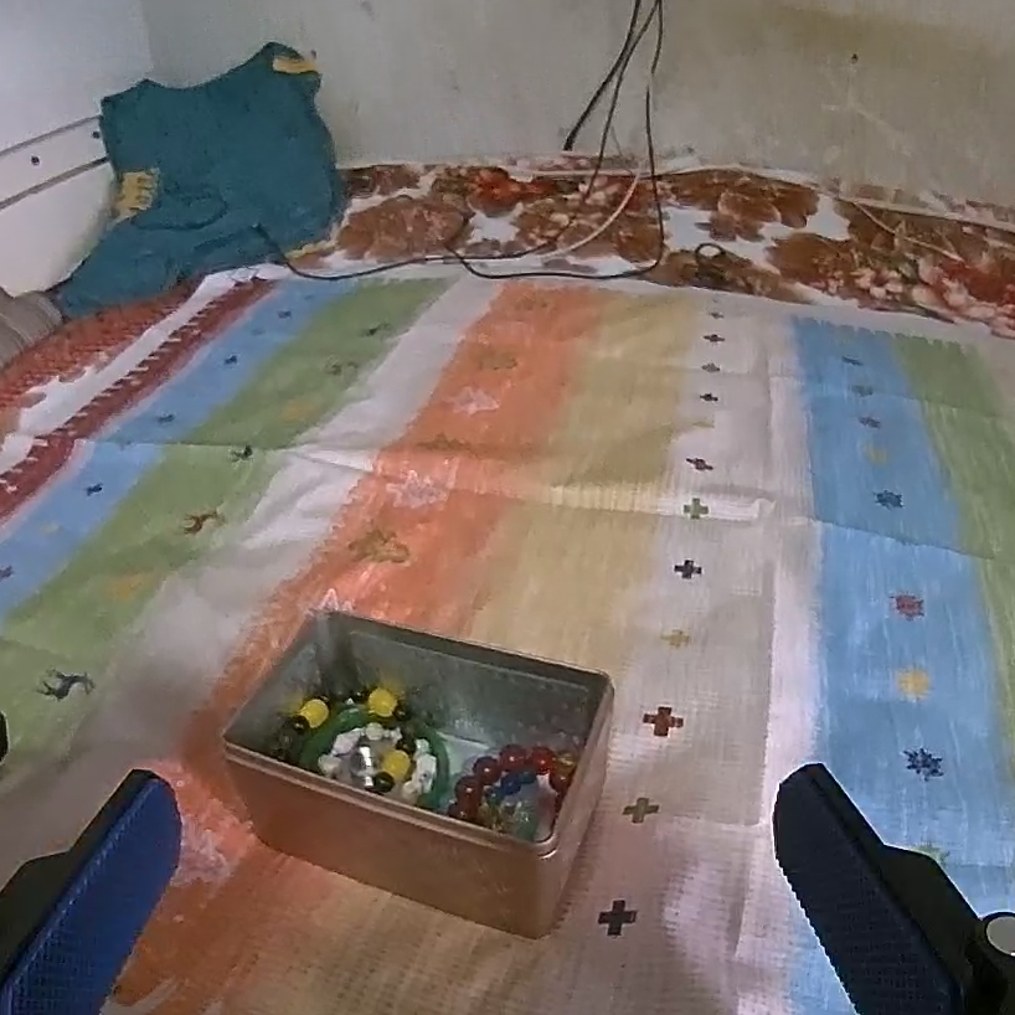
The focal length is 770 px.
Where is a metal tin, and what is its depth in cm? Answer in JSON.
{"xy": [488, 696], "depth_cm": 34.0}
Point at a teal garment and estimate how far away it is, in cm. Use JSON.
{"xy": [240, 148], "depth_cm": 102.3}
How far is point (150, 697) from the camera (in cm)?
38.1
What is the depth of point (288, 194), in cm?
99.4
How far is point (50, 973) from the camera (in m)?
0.07
